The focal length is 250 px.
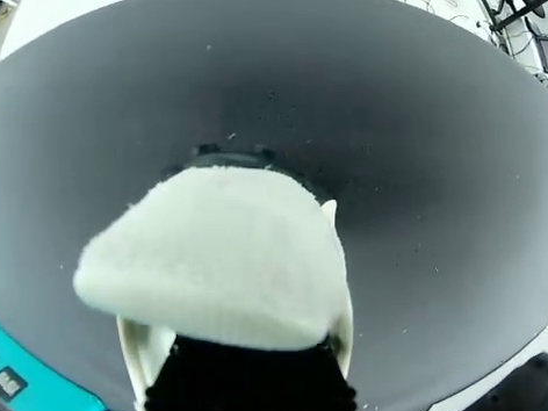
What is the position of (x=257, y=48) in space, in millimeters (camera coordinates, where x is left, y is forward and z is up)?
(8, 125, 94)

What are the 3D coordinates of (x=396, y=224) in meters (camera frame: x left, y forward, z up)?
(-0.078, 0.142, -0.013)

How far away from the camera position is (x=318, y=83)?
130 mm

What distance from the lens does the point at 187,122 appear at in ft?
0.428

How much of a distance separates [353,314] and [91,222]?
0.193 m

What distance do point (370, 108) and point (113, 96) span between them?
6.59 inches

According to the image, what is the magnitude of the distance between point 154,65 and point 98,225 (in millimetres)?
116

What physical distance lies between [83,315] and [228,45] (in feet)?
0.786

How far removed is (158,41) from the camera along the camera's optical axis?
0.122 metres

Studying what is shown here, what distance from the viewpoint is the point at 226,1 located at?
0.392 ft

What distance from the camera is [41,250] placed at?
13.9 centimetres

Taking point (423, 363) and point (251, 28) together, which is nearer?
point (251, 28)

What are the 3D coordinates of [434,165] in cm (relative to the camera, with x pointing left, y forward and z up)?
(-11.0, 13.8, 2.5)

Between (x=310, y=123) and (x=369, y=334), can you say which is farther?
(x=369, y=334)

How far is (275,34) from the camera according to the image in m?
0.124

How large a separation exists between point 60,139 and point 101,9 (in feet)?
0.384

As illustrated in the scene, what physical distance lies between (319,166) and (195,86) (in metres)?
0.087

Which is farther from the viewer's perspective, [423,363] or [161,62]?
[423,363]

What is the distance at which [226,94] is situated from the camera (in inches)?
5.08

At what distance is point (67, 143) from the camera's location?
0.129 m

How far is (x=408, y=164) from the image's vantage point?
137 millimetres
